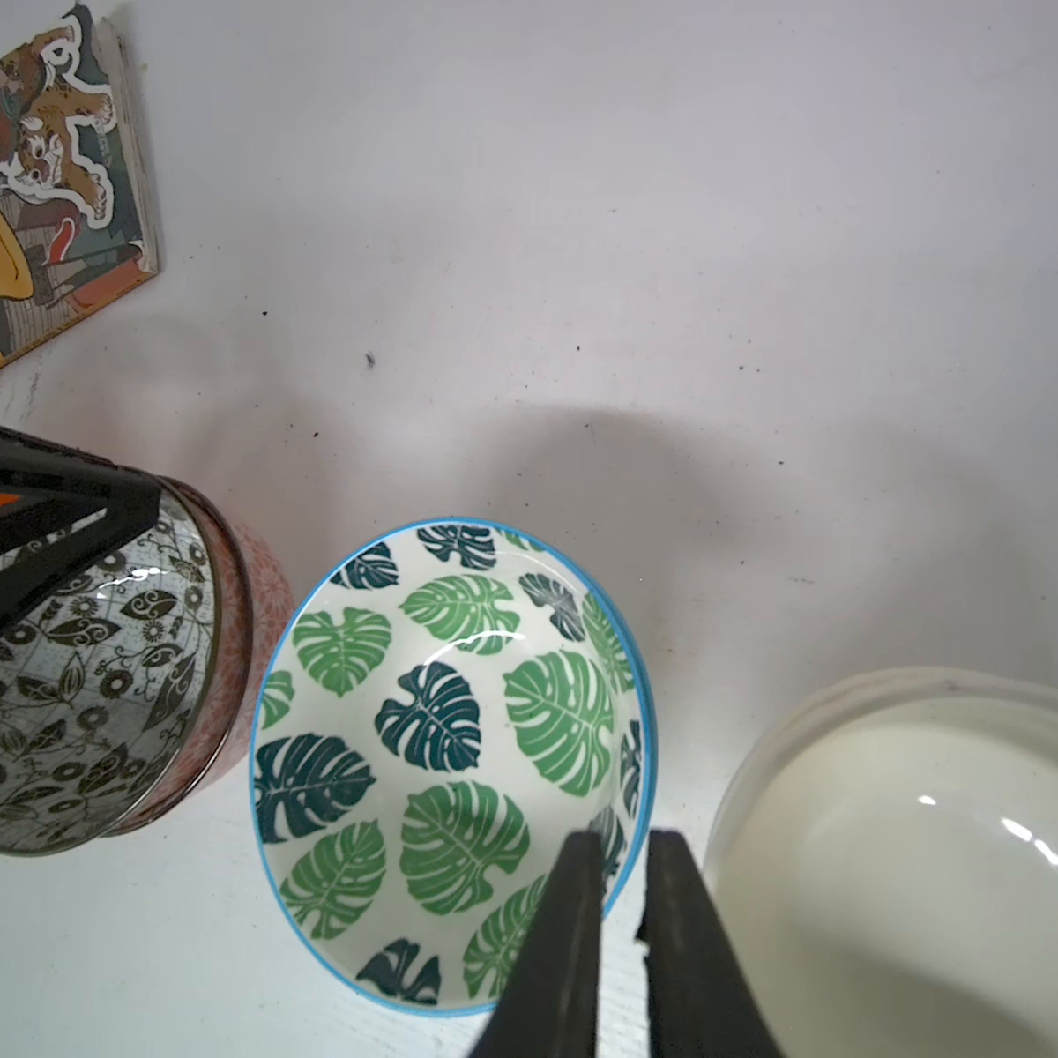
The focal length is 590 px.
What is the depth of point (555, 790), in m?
0.198
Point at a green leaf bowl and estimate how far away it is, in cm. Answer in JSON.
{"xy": [457, 703], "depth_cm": 21.2}
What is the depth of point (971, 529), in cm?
20.3
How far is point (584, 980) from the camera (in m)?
0.066
